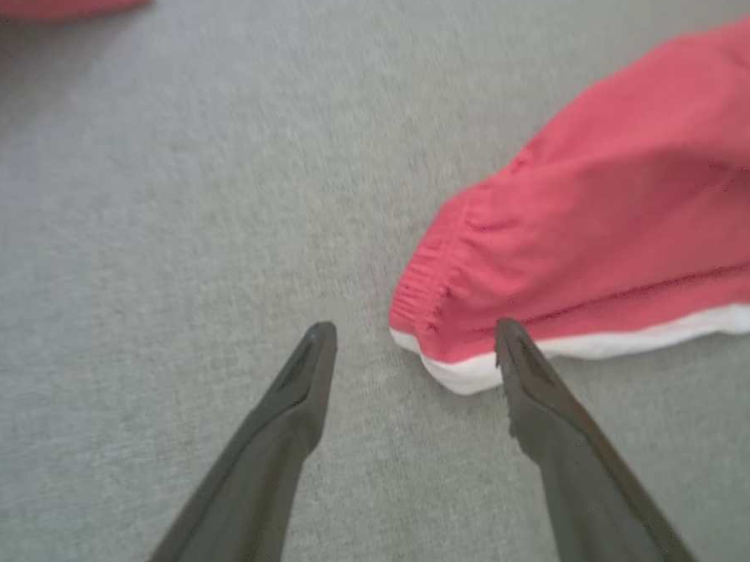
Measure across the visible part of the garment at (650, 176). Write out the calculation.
Physical span ≈ 11.3 cm
Endpoints: (631, 64), (678, 342)
Apparent span = sqrt((678 - 631)^2 + (342 - 64)^2) = 282 px
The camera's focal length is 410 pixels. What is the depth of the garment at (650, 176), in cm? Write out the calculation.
Distance from the camera = focal length * physical span / apparent span = 410 * 11.3 / 282 = 16.4 cm
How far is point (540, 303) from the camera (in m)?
0.149
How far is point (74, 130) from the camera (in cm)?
16.9
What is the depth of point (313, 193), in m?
0.173
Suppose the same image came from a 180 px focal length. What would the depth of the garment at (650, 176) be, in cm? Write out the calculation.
Distance from the camera = focal length * physical span / apparent span = 180 * 11.3 / 282 = 7.2 cm
